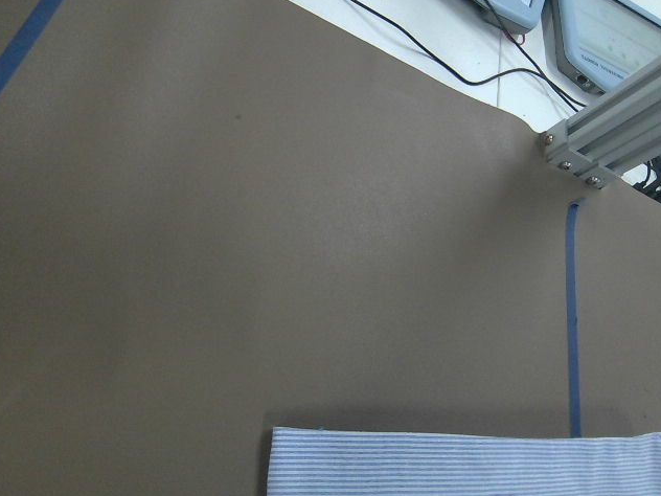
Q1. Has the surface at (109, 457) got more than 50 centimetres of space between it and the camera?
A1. nope

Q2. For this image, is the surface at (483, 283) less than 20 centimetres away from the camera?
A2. nope

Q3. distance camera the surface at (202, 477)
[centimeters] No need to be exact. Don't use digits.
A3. twenty-two centimetres

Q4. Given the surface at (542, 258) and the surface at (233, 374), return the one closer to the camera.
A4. the surface at (233, 374)

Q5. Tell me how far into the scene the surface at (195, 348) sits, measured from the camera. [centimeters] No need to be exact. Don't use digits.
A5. twenty-four centimetres

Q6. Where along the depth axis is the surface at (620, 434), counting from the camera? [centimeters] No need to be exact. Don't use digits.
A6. thirty-four centimetres

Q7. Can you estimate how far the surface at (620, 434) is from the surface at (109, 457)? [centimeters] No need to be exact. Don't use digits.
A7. thirty-three centimetres

